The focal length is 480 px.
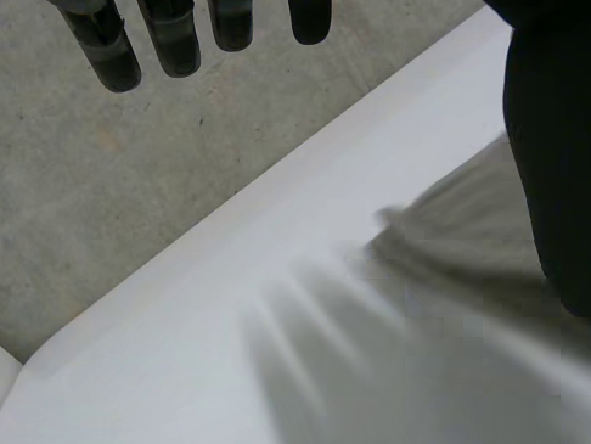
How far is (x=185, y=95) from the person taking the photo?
1.975 ft

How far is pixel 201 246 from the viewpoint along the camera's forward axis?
1.738 ft

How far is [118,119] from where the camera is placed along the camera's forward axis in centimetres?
58.8

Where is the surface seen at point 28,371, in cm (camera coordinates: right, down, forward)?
(-29.9, 16.8, 55.3)

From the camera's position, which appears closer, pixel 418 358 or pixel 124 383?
pixel 418 358

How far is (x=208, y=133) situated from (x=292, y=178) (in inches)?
5.76

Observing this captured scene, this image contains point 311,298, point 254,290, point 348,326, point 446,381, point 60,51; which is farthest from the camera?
point 60,51

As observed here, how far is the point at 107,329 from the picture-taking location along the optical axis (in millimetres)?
475

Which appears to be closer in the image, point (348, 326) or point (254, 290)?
point (348, 326)

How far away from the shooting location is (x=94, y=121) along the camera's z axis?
0.582 meters

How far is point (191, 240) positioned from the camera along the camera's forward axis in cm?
58.1

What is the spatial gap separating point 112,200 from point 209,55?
0.708 feet

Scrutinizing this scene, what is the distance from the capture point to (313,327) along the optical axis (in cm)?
25.6

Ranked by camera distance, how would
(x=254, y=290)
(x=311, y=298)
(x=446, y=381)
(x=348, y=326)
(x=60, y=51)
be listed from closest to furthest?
(x=446, y=381) < (x=348, y=326) < (x=311, y=298) < (x=254, y=290) < (x=60, y=51)

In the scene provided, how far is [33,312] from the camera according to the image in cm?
61.0

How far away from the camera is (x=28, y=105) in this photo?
0.560 m

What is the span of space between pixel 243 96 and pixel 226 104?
0.94 inches

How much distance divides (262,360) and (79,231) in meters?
0.430

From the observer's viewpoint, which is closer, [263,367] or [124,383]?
[263,367]

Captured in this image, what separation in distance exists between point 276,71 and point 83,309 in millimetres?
394

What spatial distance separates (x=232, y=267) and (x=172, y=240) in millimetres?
254

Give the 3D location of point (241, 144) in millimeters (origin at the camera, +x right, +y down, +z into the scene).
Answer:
(-70, -102, 633)

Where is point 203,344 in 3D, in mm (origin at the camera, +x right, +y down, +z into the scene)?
(-59, 79, 313)
